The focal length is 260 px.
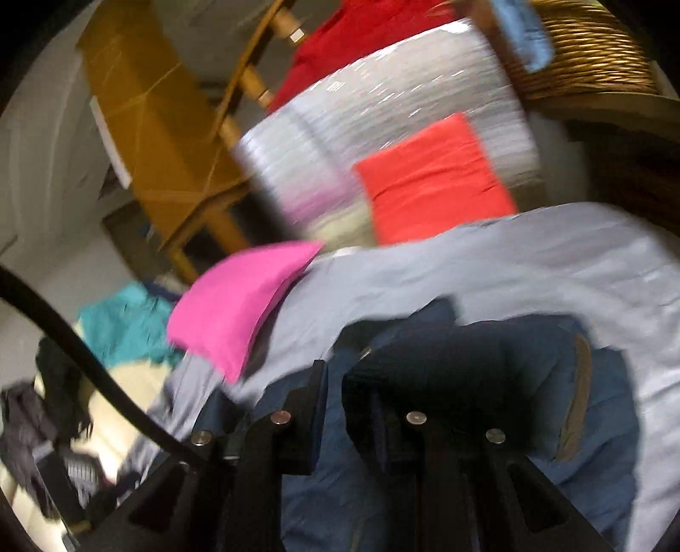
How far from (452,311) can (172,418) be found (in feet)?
2.329

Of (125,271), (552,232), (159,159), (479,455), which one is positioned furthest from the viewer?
(125,271)

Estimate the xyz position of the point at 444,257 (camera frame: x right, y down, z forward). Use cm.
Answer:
(20.3, -8.7, 50.3)

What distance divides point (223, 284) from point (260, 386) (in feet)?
0.857

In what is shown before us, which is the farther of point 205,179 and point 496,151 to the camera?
point 205,179

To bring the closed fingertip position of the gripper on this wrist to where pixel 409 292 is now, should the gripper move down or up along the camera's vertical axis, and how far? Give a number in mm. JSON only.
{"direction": "up", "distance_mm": 50}

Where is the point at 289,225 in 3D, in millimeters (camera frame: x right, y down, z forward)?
(-221, -298, 1010)

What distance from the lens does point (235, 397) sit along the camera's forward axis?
47.4cm

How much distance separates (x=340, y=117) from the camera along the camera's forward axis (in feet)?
2.325

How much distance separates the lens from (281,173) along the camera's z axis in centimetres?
87.8

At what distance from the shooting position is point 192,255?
41.02 inches

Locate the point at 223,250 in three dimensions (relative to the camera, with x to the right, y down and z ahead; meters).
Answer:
(-0.460, -0.187, 0.911)

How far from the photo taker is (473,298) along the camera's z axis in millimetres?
368

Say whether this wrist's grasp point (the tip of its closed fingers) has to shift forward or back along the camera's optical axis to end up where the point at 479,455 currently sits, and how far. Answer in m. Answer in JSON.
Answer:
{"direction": "back", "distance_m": 0.068}

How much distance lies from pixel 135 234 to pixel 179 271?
3961mm

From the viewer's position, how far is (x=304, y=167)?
33.46 inches

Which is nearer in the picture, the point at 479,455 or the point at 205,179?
the point at 479,455

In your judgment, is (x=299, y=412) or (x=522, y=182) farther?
(x=522, y=182)

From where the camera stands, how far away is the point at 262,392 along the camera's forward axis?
46.3cm

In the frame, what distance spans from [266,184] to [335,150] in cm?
30.9

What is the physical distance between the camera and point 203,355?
514 millimetres

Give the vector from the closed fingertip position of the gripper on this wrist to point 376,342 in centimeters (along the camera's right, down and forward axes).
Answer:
(4.2, 2.2, 22.6)

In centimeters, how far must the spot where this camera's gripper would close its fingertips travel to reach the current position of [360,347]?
24.1

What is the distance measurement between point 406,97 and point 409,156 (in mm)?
210

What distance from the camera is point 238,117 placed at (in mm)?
871

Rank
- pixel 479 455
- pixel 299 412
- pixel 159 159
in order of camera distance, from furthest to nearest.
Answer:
pixel 159 159 > pixel 299 412 > pixel 479 455

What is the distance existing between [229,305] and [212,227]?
1.593 ft
